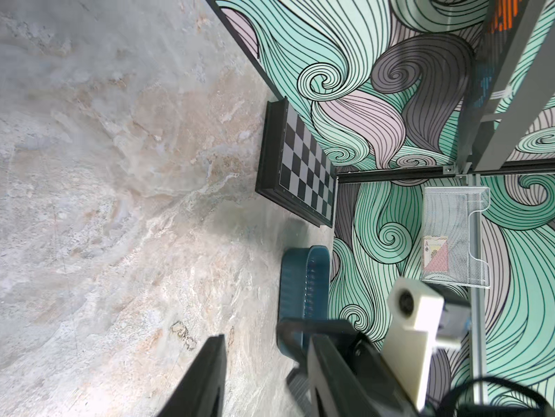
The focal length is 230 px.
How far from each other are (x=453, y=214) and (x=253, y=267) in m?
0.655

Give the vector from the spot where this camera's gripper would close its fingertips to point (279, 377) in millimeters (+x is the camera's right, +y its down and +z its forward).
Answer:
(7, 304, 427)

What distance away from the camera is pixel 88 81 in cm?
21.5

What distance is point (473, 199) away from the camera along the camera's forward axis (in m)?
0.722

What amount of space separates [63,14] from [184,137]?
0.473 feet

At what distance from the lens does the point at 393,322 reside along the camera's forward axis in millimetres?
219

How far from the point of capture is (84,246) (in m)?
0.209

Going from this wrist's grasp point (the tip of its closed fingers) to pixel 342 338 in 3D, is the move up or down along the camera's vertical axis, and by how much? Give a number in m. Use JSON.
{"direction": "down", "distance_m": 0.072}

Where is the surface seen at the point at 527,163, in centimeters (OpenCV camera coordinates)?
(72.3, -12.2, 71.0)

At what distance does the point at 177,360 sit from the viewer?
29.4 centimetres

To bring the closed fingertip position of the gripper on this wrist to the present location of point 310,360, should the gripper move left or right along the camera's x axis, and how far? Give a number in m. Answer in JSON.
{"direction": "right", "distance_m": 0.017}

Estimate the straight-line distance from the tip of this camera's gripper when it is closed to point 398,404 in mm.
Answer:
144

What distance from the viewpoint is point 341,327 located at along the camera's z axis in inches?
9.51

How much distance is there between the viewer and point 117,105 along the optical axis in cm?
23.7

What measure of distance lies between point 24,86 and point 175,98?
0.143m

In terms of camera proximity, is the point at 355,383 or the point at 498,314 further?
the point at 498,314

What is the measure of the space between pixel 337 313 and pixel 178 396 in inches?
35.39

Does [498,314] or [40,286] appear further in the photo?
[498,314]

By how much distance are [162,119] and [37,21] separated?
0.118 metres

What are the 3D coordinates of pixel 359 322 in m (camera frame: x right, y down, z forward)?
(0.286, 0.376, 0.829)

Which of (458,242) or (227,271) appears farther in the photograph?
(458,242)

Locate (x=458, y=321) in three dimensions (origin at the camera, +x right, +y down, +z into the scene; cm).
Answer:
(14.5, 8.5, 19.2)

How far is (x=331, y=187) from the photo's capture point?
71.5 centimetres

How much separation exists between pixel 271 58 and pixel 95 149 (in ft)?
1.284

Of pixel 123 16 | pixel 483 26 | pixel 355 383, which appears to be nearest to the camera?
pixel 355 383

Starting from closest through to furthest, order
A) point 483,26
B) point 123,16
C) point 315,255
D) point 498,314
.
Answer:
point 123,16
point 483,26
point 315,255
point 498,314

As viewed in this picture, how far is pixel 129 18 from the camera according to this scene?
249 millimetres
